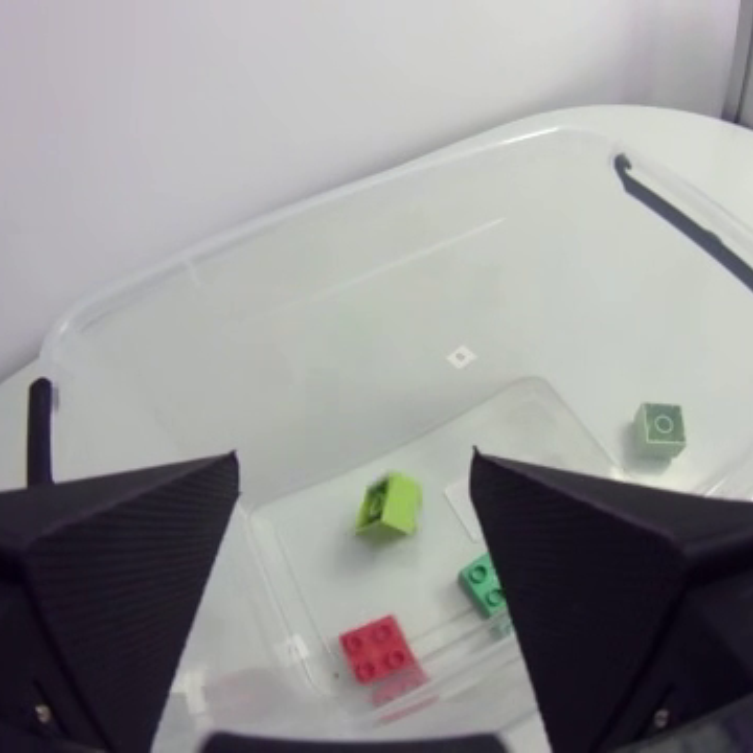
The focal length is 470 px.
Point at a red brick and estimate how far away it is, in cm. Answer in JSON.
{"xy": [381, 649], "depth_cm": 20.6}
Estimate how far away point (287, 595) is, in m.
0.252
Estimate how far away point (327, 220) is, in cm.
19.3
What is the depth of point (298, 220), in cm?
18.9
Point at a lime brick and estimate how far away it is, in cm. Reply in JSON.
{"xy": [388, 505], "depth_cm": 24.7}
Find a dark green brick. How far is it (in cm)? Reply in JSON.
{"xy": [664, 427], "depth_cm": 26.0}
